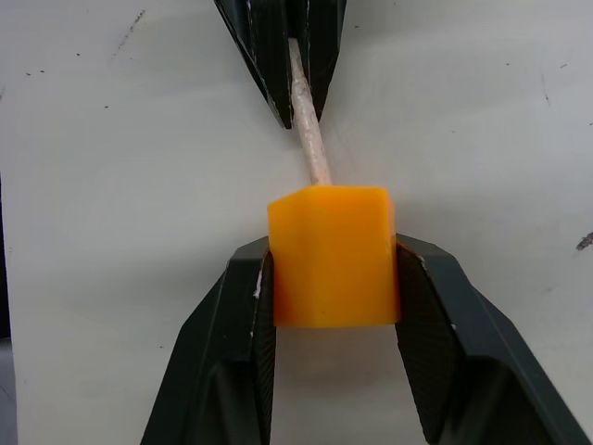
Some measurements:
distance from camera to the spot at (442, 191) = 10.8 centimetres
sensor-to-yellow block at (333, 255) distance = 7.6 centimetres
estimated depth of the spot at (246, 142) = 10.9 centimetres
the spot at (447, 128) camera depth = 11.3 centimetres
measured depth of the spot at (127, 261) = 10.2 centimetres
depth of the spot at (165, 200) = 10.6 centimetres
